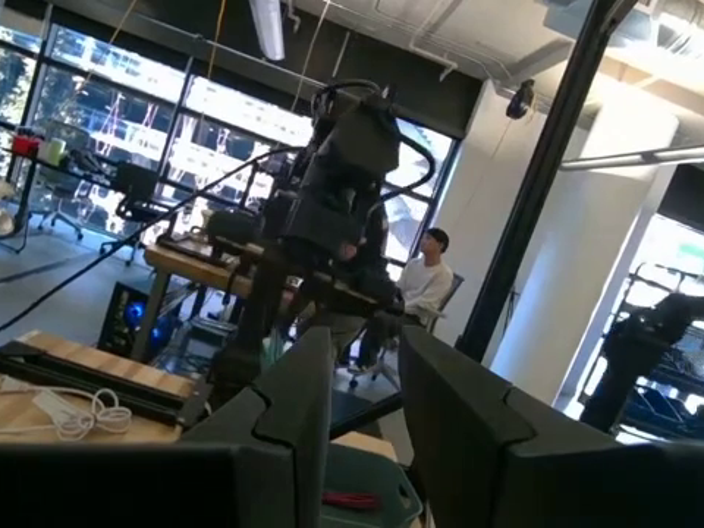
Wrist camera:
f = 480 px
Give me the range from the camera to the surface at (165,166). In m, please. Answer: about 4.56 meters
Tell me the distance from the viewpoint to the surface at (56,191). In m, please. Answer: about 4.31 meters
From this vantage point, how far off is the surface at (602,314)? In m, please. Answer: about 4.16 meters
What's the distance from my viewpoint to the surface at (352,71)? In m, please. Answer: about 4.72 meters
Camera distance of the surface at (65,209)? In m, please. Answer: about 4.35 meters
